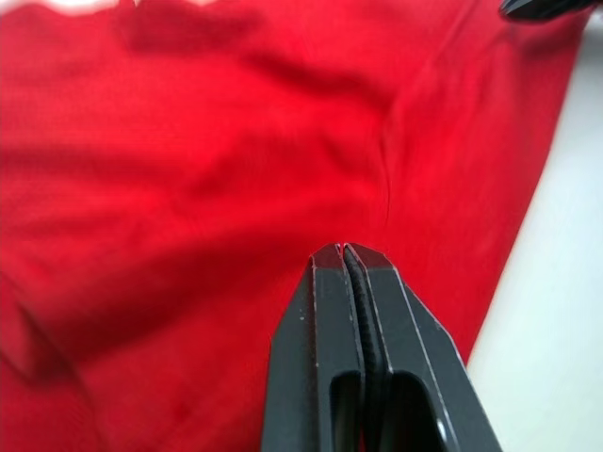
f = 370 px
How far off is the spot at (55, 175) from whoever took this picture? 15.9 cm
How far off is the spot at (425, 202) from whoever took this picture? 14.7 cm
How far off is the spot at (302, 206) from whoever took this picture? 14.2 cm
How far off is the spot at (45, 176) from whoever took this picture? 15.9 cm
